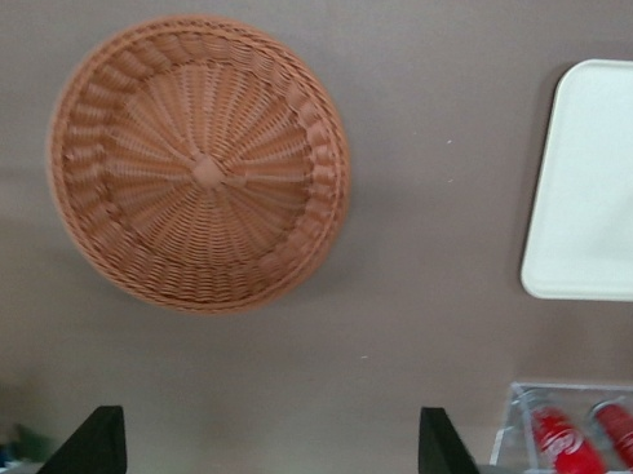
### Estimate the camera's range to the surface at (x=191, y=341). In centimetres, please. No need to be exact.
60 cm.

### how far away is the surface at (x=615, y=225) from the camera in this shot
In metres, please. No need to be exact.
0.57 m.

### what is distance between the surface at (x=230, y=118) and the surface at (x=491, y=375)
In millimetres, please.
444 mm.

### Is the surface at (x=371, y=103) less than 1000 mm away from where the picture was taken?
Yes.

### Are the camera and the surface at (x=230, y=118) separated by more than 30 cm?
Yes.

